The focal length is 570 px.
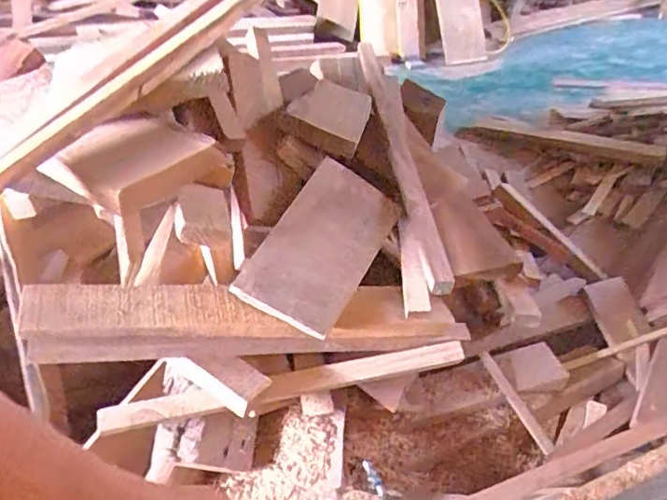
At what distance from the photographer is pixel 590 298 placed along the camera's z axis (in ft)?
5.603

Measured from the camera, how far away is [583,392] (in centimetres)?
152.3

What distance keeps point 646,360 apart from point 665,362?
47 millimetres

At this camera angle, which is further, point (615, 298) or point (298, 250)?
point (615, 298)

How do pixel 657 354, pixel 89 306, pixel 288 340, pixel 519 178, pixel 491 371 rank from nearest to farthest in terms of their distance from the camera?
pixel 89 306
pixel 288 340
pixel 491 371
pixel 657 354
pixel 519 178

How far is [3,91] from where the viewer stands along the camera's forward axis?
123.3 centimetres

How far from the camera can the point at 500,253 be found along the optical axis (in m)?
1.555

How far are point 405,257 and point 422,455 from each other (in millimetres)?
467

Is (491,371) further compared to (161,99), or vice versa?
(491,371)

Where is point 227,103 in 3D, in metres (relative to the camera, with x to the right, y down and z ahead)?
(-0.241, -0.333, 1.279)

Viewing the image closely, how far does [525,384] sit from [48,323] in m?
1.113

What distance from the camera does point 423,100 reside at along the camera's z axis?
1.870 meters

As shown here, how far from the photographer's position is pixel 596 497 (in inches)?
25.74

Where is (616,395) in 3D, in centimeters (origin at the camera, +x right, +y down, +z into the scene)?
(75.1, 38.8, 153.1)

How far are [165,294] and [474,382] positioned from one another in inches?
30.77

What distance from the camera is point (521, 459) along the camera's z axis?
1.337m

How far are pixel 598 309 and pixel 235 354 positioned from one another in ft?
3.755

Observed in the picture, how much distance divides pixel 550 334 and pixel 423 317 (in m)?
0.545

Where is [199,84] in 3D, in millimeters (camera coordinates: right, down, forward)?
(-268, -330, 1125)

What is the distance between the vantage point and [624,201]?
2.252 metres

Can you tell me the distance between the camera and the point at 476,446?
4.393 feet

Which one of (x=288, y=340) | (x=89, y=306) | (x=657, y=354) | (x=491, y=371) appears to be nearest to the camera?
(x=89, y=306)

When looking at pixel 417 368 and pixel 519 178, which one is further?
pixel 519 178
